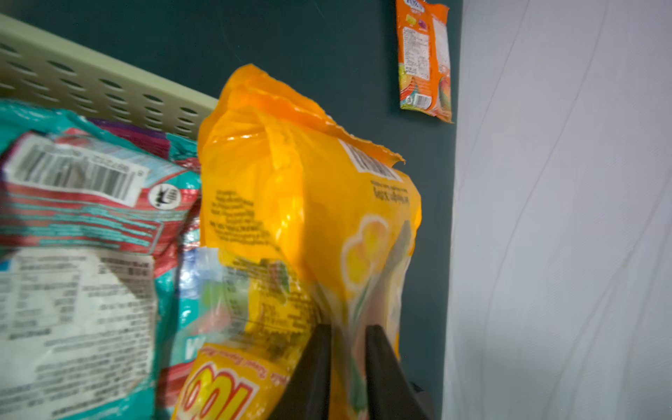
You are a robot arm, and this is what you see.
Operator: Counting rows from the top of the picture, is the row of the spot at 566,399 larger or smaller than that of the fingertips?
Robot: larger
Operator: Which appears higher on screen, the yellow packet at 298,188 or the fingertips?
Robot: the yellow packet at 298,188
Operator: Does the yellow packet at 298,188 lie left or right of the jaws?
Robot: left
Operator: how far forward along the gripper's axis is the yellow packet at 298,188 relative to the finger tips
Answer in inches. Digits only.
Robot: 0.3
